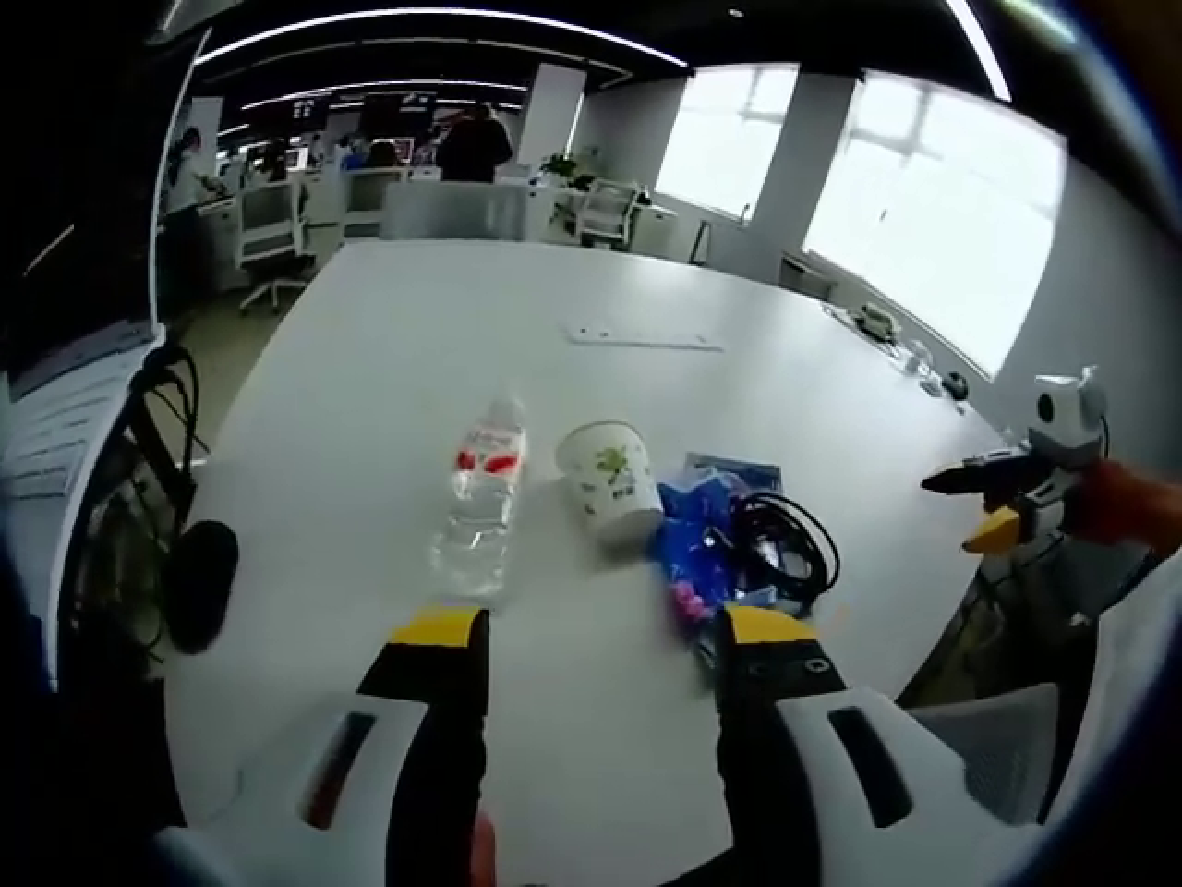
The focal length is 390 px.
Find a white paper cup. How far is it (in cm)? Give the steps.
Position in the image: (612, 485)
Endpoints: (585, 423), (642, 539)
Size in the image = √((642 - 585)² + (539 - 423)²) = 129 px
Physical size ≈ 9.7 cm
Depth = focal length · physical size / size in the image = 390 · 9.7 / 129 = 29.3 cm
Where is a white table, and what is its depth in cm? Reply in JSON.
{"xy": [425, 352], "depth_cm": 43.6}
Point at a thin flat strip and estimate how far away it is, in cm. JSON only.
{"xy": [641, 339], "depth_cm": 59.6}
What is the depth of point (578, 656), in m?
0.217
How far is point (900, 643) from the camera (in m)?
0.253
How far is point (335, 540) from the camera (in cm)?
22.7
